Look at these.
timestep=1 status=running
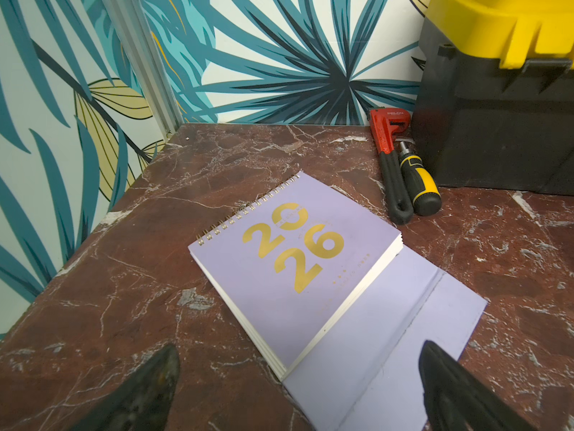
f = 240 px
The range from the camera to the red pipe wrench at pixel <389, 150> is 30.9cm.
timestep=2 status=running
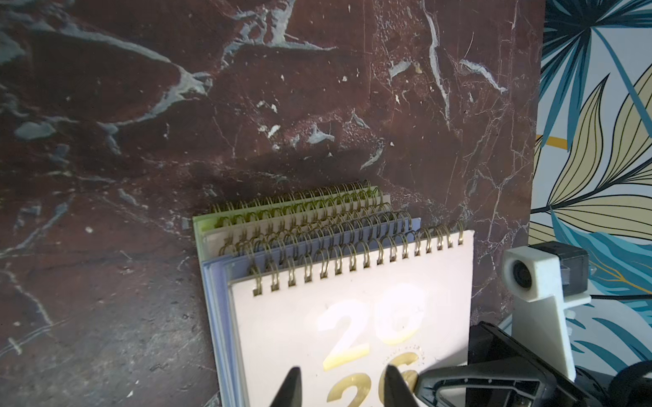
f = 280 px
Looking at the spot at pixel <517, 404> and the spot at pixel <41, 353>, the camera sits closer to the spot at pixel <41, 353>.
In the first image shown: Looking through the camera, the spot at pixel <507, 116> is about 20.8cm away.
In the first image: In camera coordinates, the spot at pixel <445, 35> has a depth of 22.3cm.
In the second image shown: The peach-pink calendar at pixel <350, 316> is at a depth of 16.2cm.
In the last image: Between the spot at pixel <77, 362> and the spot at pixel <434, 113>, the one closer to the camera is the spot at pixel <77, 362>.
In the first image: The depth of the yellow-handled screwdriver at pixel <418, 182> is 24.9cm.
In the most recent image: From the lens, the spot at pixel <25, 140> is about 13.9cm away.
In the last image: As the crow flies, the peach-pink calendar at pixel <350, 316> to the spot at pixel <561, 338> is 15.4cm.
